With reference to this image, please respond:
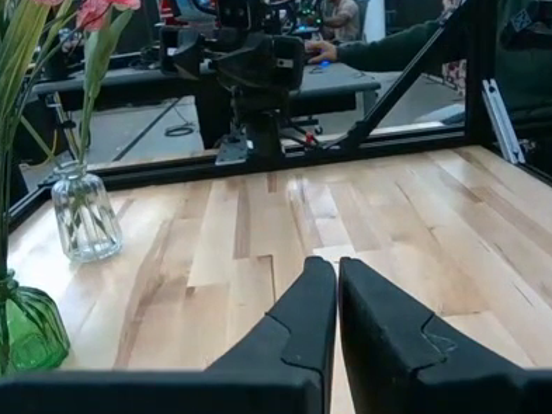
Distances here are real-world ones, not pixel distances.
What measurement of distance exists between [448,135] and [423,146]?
4.9 centimetres

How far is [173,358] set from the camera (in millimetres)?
367

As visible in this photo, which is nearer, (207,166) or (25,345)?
(25,345)

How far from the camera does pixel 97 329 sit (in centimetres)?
41.6

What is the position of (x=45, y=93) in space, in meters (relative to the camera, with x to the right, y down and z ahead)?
(-0.531, -0.263, 1.060)

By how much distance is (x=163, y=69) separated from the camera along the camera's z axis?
0.586 metres

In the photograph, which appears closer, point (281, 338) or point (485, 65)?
point (281, 338)

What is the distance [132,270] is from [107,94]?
0.691m

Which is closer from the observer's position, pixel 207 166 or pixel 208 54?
pixel 208 54

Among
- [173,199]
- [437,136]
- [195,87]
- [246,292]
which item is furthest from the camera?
[195,87]

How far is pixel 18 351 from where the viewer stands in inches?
13.93

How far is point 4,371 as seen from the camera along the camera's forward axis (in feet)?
1.153

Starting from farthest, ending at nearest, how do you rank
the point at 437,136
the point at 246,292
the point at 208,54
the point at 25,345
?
the point at 437,136
the point at 208,54
the point at 246,292
the point at 25,345

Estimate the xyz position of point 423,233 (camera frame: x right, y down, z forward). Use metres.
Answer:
(0.164, 0.030, 0.500)

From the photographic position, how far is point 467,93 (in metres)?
0.735

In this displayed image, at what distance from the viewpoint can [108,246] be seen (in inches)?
21.39

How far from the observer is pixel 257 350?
2.49 inches

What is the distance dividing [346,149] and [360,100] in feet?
1.345

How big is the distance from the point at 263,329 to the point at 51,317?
362 mm

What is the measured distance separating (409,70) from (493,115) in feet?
0.493

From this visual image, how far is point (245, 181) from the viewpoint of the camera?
2.385 feet

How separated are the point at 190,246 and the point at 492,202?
1.215ft

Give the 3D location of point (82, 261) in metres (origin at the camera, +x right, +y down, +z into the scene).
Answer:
(-0.225, 0.063, 0.538)
